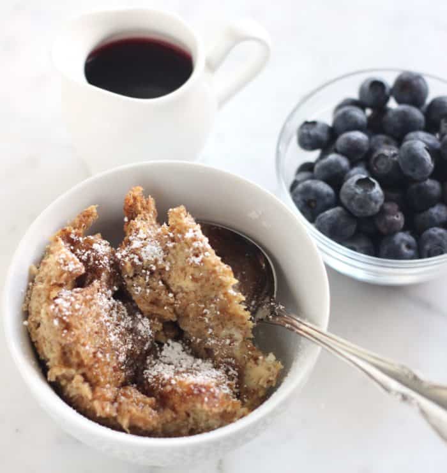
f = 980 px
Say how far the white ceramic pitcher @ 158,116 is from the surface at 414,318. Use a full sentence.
The white ceramic pitcher @ 158,116 and the surface at 414,318 sit about 13.0 cm from each other.
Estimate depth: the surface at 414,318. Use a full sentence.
The estimated depth of the surface at 414,318 from the camera is 39.4 cm.
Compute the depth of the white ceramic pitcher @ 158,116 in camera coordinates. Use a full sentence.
The z-distance from the camera to the white ceramic pitcher @ 158,116 is 38.1 cm.
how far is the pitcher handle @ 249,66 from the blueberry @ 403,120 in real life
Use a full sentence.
The distance separating the blueberry @ 403,120 and the pitcher handle @ 249,66 is roughly 6.8 cm.
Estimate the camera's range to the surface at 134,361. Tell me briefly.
The surface at 134,361 is at a depth of 33.5 cm.
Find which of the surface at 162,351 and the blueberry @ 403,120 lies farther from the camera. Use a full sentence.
When the surface at 162,351 and the blueberry @ 403,120 are compared by camera distance, the farther is the blueberry @ 403,120.
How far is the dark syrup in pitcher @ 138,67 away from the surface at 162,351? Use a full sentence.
Taking depth into account, the dark syrup in pitcher @ 138,67 and the surface at 162,351 are 12.2 cm apart.
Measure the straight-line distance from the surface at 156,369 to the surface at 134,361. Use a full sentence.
A straight line from the surface at 156,369 to the surface at 134,361 would be 0.8 cm long.
